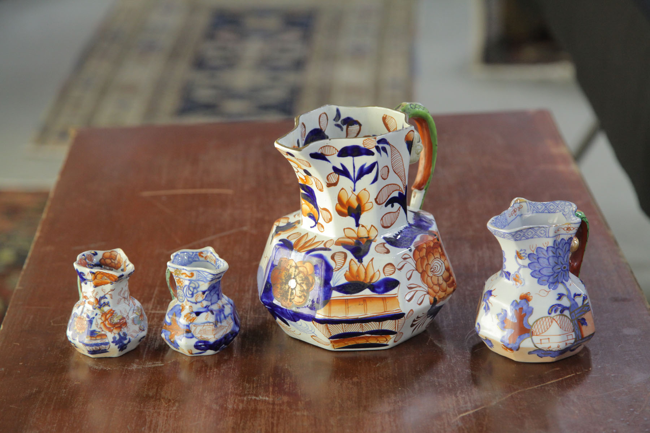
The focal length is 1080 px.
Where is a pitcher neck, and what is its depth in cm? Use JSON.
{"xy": [351, 210], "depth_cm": 91.6}
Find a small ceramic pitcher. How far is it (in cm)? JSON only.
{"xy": [537, 283], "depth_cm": 90.5}
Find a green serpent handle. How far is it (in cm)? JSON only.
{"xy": [426, 150], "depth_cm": 98.6}
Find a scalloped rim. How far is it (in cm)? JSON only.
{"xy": [338, 106], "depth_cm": 96.2}
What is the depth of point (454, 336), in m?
0.983
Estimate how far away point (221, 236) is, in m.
1.163
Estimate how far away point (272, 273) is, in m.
0.942
